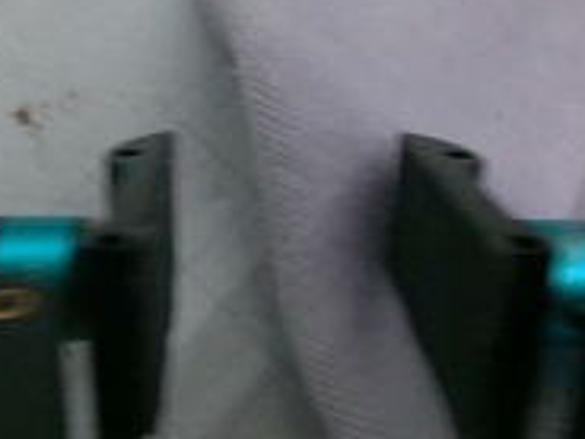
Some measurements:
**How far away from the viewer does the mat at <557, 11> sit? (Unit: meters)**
0.132 m

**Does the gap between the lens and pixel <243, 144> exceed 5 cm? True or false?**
True

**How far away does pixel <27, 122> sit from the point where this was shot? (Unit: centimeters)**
12.4 cm

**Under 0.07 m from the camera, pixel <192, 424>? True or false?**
False

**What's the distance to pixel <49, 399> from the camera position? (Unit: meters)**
0.056 m

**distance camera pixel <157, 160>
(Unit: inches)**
3.5 in

